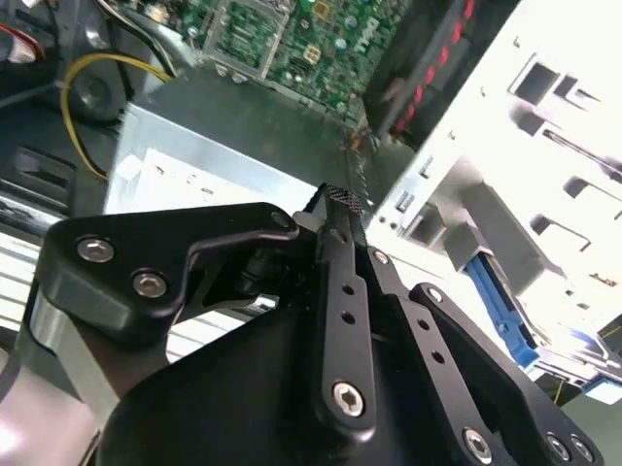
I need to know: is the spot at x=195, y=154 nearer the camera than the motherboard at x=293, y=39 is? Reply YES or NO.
YES
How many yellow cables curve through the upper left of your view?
One
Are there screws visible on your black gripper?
Yes, several
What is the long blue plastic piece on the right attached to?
The silver metal frame
